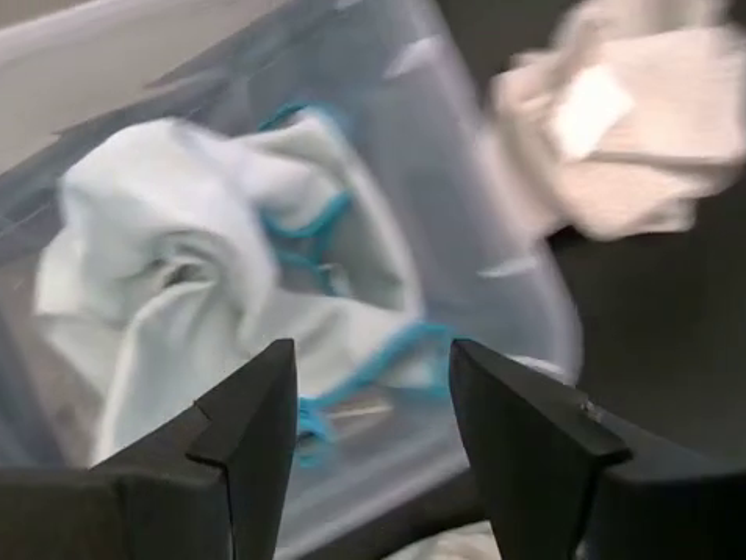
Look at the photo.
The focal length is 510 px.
planar TCP move to the small grey cloth at pixel (663,160) ... 0.193 m to the right, then 0.022 m up
approach-axis distance from fingertips to the small grey cloth at pixel (663,160) ... 0.218 m
